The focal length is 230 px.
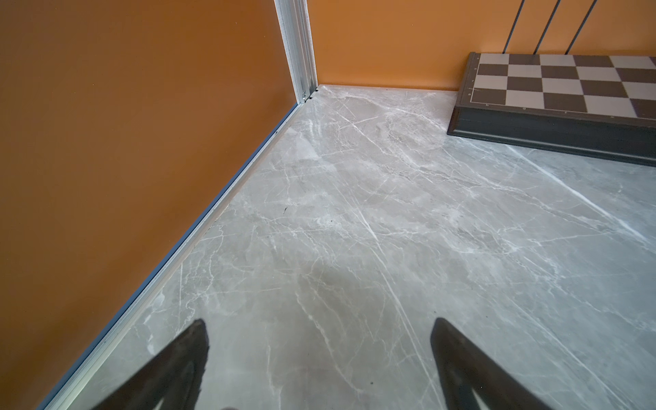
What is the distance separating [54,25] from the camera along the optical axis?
187 millimetres

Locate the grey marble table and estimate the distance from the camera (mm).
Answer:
[354, 213], 254 mm

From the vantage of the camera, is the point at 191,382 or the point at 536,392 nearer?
the point at 191,382

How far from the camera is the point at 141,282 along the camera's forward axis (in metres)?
0.29

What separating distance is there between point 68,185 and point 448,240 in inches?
14.15

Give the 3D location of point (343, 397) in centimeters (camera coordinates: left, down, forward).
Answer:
(-1.7, 12.6, 15.8)

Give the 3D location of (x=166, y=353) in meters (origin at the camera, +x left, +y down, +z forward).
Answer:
(0.050, 0.046, 0.075)

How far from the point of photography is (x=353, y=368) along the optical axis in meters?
0.17

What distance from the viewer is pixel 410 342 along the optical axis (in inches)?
6.75

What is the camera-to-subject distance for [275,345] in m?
0.18

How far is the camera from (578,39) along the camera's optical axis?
30.7cm

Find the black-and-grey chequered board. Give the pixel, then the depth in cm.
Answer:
[568,84], 27.2 cm

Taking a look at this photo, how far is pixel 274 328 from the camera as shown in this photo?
0.633 feet

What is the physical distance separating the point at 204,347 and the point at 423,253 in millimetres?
186

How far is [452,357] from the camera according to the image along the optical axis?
0.262 ft

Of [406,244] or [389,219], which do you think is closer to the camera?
[406,244]

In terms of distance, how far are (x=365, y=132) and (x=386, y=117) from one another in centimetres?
4.6

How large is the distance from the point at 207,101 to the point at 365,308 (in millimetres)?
319

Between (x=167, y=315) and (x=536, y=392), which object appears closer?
(x=536, y=392)
